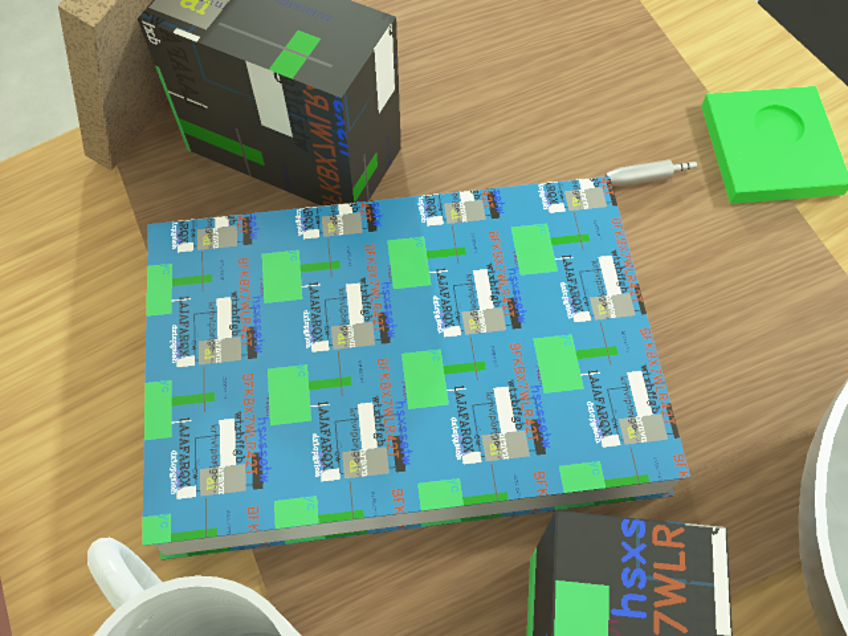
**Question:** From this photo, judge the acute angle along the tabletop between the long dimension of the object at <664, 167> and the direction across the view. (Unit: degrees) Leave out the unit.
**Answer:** 11

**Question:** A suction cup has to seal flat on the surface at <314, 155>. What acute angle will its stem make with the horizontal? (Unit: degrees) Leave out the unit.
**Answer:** 0

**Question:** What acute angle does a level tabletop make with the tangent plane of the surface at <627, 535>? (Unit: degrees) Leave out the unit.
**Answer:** 0

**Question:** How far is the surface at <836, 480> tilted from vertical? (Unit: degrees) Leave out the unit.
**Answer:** 43

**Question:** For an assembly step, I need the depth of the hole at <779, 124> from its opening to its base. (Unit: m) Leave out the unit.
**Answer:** 0.003

